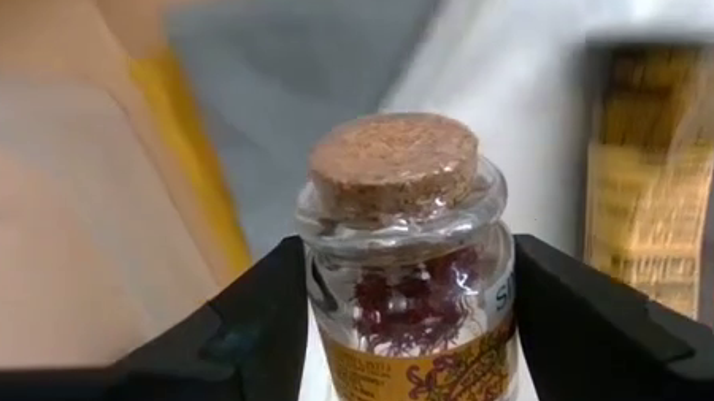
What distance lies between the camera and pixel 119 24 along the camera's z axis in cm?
17.5

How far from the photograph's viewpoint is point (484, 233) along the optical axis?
86 mm

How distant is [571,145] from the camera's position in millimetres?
169

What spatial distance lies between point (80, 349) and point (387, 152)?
186 millimetres

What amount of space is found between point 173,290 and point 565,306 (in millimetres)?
164

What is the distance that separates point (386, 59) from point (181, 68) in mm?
65

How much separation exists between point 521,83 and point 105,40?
0.143m

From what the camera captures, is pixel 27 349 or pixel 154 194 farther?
pixel 27 349

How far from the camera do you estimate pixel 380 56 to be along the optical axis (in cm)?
16.4

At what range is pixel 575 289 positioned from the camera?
78 millimetres

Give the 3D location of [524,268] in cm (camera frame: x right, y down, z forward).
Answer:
(3.0, 1.2, 9.3)

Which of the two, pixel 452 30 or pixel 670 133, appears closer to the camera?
pixel 670 133

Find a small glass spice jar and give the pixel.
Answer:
[408,286]

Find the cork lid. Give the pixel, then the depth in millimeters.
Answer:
[394,164], 86 millimeters

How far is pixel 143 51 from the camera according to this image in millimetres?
177

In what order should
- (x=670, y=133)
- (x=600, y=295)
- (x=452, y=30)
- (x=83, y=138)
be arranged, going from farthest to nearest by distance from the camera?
(x=83, y=138)
(x=452, y=30)
(x=670, y=133)
(x=600, y=295)

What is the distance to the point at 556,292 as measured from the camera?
8.2 cm

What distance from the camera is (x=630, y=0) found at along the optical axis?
0.156 metres

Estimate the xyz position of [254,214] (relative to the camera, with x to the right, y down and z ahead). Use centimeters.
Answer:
(-3.6, 0.5, 18.0)
